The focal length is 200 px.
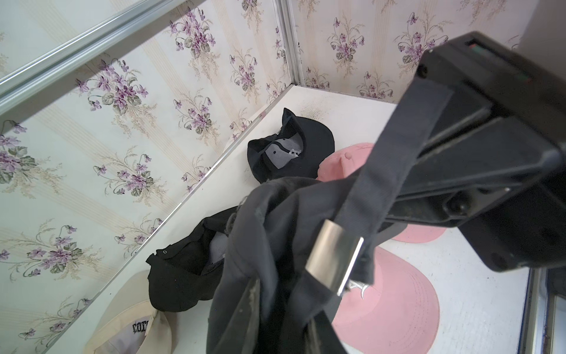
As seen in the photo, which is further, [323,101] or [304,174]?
[323,101]

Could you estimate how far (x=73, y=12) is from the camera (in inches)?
13.85

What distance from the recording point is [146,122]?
50.0 cm

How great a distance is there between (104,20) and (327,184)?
540 mm

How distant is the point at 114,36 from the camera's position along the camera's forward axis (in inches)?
14.48

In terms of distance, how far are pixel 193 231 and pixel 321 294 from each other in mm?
488

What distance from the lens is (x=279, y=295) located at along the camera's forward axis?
0.086 meters

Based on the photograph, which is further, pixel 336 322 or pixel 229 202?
pixel 229 202

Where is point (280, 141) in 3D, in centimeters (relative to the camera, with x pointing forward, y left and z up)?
(60.7, -0.4, 9.5)

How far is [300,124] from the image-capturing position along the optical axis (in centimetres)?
55.8

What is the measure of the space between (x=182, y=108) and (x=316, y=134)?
1.253 ft

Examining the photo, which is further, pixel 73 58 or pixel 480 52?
pixel 73 58

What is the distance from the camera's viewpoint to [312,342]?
0.201 feet

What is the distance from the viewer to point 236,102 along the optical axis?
0.694 m

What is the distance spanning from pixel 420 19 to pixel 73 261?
1015mm

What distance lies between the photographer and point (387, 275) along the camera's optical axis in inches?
13.07

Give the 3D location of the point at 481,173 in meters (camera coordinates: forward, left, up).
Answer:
(0.073, -0.074, 0.000)

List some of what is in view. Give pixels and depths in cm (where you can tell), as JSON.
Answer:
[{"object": "buckle", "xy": [333, 257], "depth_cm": 7.4}, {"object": "beige cap", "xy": [131, 319], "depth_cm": 42.0}, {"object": "strap", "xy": [395, 137]}]
